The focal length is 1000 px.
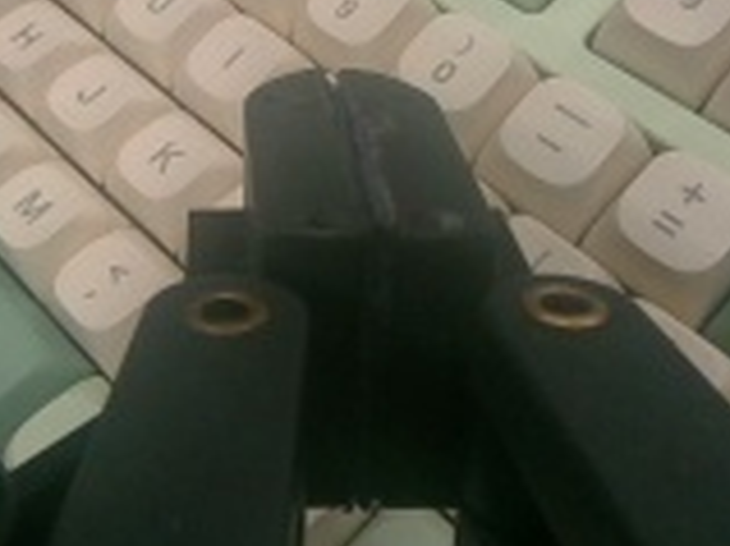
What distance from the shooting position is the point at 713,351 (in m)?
0.125

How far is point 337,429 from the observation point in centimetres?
8.2

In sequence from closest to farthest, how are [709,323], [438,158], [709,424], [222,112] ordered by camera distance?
[709,424] < [438,158] < [709,323] < [222,112]

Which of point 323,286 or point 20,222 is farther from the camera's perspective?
point 20,222

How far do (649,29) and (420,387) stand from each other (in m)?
0.080

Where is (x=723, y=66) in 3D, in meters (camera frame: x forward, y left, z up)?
(0.139, -0.048, 0.028)

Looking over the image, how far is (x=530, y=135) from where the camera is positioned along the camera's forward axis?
0.137 m

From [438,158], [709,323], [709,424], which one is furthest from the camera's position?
[709,323]

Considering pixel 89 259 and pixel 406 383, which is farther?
pixel 89 259

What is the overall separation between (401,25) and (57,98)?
5.6cm

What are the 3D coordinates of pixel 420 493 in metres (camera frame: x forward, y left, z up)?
(0.084, -0.004, -0.018)

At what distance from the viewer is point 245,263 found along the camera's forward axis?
0.278 feet

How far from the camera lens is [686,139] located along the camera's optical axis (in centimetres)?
13.9

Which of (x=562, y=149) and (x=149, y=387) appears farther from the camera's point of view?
(x=562, y=149)

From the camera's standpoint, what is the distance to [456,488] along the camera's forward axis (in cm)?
8.4

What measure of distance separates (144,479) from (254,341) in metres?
0.015

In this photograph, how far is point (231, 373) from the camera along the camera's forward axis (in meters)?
0.067

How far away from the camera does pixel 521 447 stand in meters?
0.068

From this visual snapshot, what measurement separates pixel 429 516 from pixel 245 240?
5.0 centimetres

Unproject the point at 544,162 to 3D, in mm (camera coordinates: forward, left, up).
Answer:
(135, -23, 15)

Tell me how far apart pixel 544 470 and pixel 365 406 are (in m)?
0.020

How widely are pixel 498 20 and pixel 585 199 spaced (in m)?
0.036

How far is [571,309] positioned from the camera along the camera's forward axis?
0.247ft
